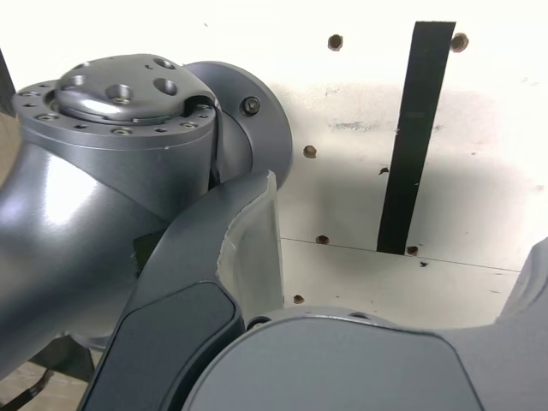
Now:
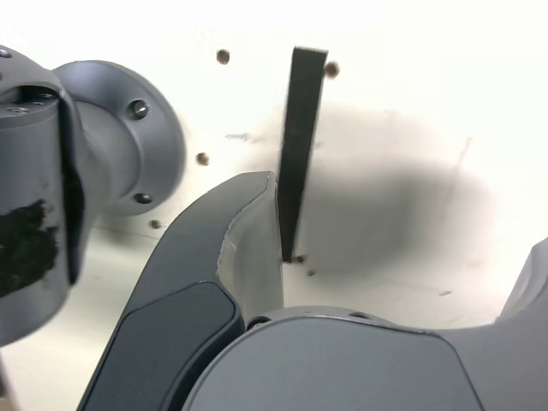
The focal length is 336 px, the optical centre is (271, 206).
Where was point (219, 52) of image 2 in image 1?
[331, 38]
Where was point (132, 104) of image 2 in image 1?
[243, 102]
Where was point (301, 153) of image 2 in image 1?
[418, 138]
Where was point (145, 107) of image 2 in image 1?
[255, 103]
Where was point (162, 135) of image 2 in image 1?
[271, 130]
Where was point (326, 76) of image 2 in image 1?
[451, 50]
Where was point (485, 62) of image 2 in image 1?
out of view
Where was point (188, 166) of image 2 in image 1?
[294, 160]
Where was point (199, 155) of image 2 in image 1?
[306, 148]
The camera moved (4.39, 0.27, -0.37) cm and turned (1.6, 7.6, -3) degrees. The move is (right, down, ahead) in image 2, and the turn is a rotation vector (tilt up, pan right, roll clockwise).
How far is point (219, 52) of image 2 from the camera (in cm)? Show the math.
Same point in image 1: (331, 38)
Lens distortion: small
Corrected for the turn = (331, 38) rotated by (-1.6, -7.6, 3) degrees = (294, 54)
Disparity in x = 294 - 219 = 75 px
Pixels from centre = 294 - 271 = 23 px
Depth = (focal length * move right - pixels from centre * move ahead) / disparity = (336 * 4.39 - 23 * (-0.37)) / 75 = (1475.04 - (-8.51)) / 75 = 1483.55 / 75 = 19.8 cm
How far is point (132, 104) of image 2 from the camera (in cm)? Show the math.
Same point in image 1: (243, 102)
Lens distortion: small
Corrected for the turn = (243, 102) rotated by (-1.6, -7.6, 3) degrees = (203, 108)
Disparity in x = 203 - 132 = 71 px
Pixels from centre = 203 - 271 = -68 px
Depth = (focal length * move right - pixels from centre * move ahead) / disparity = (336 * 4.39 - (-68) * (-0.37)) / 71 = (1475.04 - 25.16) / 71 = 1449.88 / 71 = 20.4 cm
